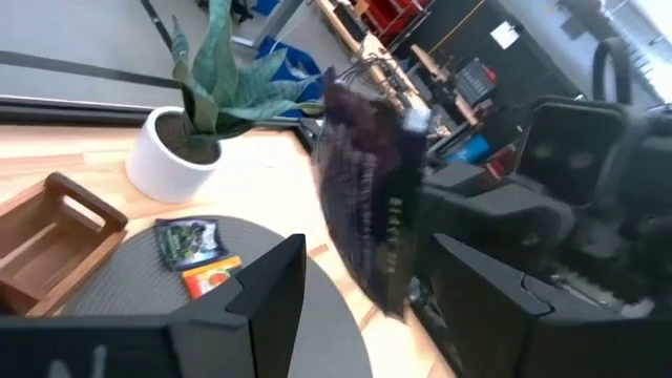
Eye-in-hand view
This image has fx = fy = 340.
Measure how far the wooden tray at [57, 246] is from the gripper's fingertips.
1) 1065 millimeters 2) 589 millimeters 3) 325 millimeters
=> 3) 325 millimeters
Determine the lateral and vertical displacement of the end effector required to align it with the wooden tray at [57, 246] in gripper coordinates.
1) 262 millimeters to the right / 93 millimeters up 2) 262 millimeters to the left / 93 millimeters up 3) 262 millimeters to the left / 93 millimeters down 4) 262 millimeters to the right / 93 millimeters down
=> 3) 262 millimeters to the left / 93 millimeters down
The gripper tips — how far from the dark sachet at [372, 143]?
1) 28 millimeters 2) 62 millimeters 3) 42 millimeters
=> 3) 42 millimeters
